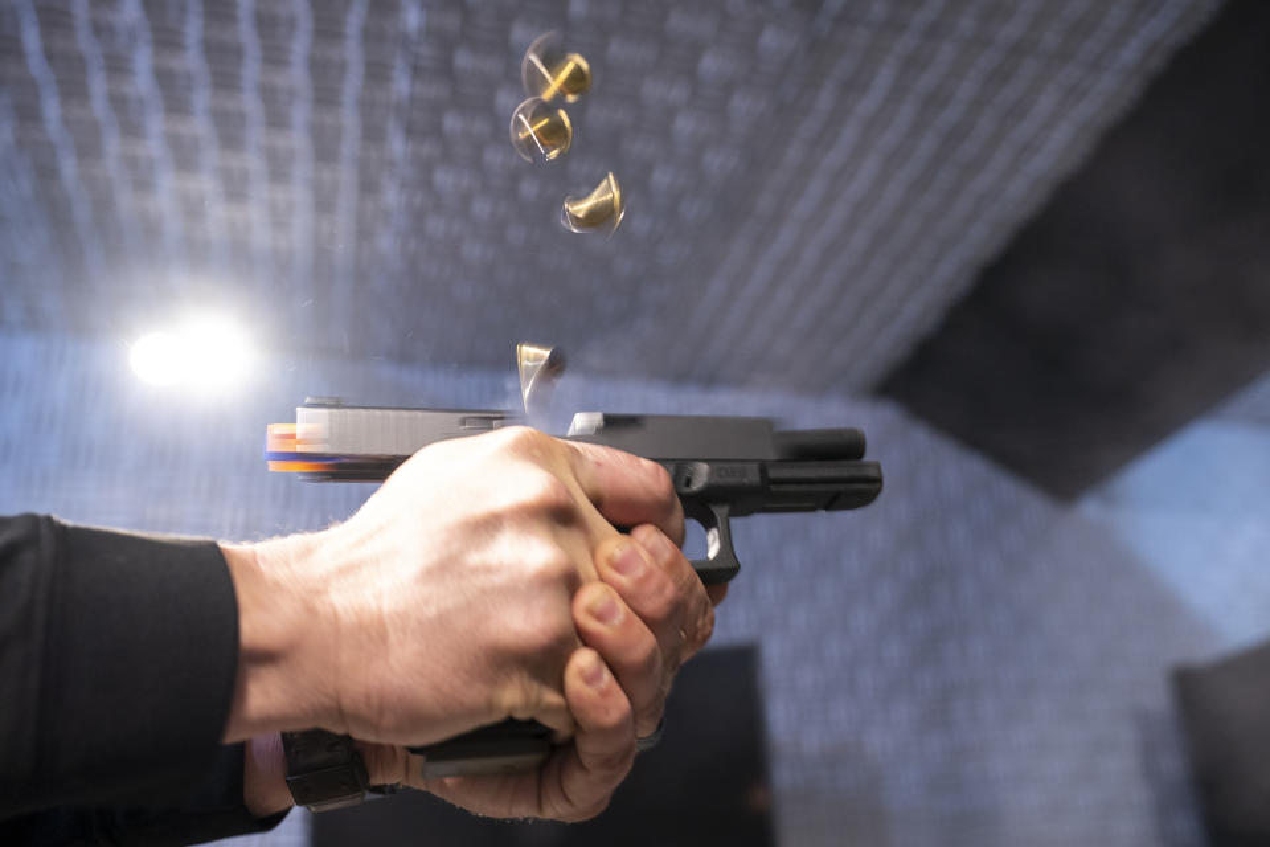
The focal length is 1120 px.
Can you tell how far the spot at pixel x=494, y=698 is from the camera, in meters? 0.304 meters
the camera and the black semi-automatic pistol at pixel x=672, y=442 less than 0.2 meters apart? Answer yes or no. no
